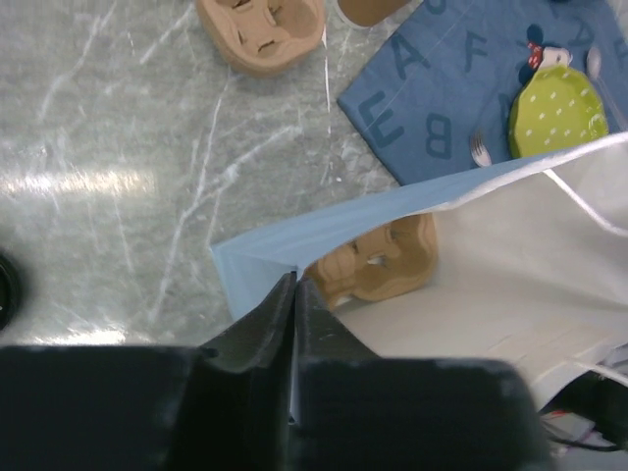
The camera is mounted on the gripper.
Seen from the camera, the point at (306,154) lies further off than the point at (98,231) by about 0.075 m.
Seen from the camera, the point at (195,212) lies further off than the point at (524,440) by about 0.351 m.
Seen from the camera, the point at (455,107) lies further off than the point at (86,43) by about 0.148 m.
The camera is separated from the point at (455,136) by 0.493 m.
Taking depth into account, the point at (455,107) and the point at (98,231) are 0.437 m apart.
